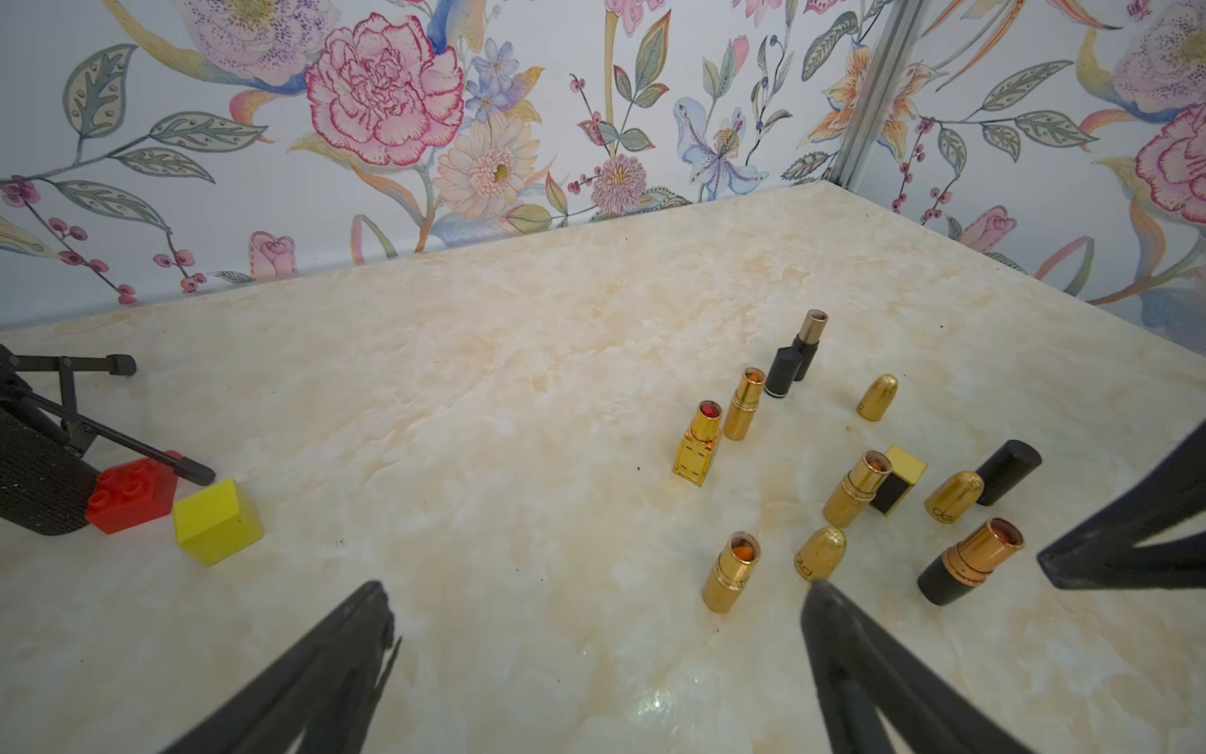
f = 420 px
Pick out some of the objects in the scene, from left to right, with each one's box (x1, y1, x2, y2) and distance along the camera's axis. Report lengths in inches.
red toy block: [85, 459, 178, 535]; 10.2 in
yellow block: [173, 479, 263, 567]; 9.6 in
gold lipstick tube: [673, 400, 722, 486]; 11.3 in
gold lipstick cap: [688, 400, 722, 443]; 11.0 in
gold lipstick tube: [702, 532, 761, 614]; 8.5 in
gold lipstick tube: [723, 368, 766, 441]; 12.5 in
black lipstick cap: [764, 346, 801, 398]; 14.1 in
gold lipstick cap: [795, 526, 847, 582]; 9.8 in
gold lipstick cap: [798, 309, 828, 344]; 14.3 in
gold lipstick tube: [823, 451, 892, 528]; 10.4 in
gold lipstick cap: [857, 374, 899, 422]; 13.8 in
gold lipstick tube: [917, 518, 1024, 605]; 9.2 in
gold lipstick cap: [925, 471, 984, 524]; 11.2 in
gold lipstick cap: [943, 518, 1024, 586]; 9.1 in
black lipstick cap: [977, 439, 1042, 506]; 11.3 in

